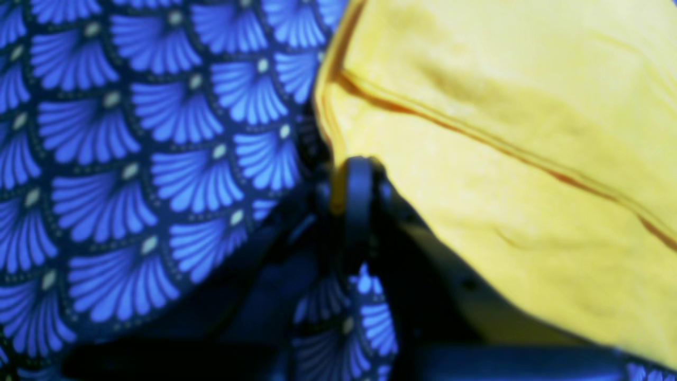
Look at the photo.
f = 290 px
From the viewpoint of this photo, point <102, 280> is 9.8cm away.
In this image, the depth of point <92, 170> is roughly 10.2cm.
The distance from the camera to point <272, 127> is 12.4cm.
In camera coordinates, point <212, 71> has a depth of 11.7cm.
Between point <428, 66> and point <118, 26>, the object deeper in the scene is point <428, 66>.
